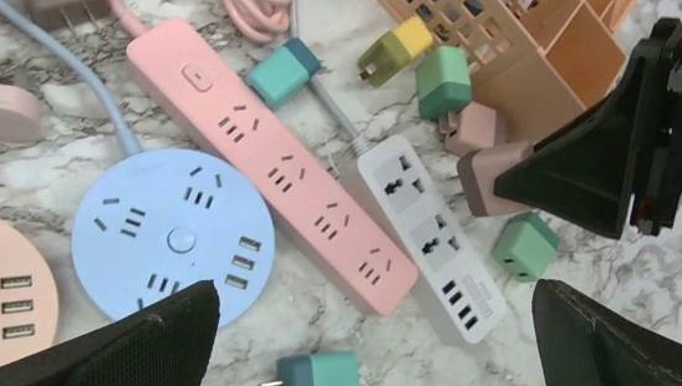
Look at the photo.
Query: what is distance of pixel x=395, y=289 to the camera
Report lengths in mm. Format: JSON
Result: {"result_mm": 362}
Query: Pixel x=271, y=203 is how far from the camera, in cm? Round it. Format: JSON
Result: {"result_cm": 34}
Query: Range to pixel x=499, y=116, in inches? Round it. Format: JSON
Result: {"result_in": 17}
